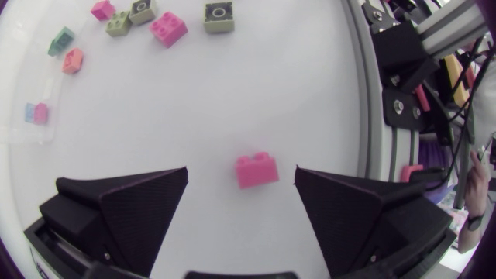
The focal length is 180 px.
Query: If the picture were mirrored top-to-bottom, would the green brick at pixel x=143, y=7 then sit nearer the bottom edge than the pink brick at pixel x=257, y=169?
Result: yes
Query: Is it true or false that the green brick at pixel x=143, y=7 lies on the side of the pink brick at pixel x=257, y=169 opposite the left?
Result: false
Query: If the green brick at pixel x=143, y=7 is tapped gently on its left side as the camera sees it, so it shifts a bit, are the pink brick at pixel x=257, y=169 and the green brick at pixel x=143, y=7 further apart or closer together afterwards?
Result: closer together
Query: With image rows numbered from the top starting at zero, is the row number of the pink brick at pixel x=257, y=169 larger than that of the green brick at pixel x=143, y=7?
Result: yes
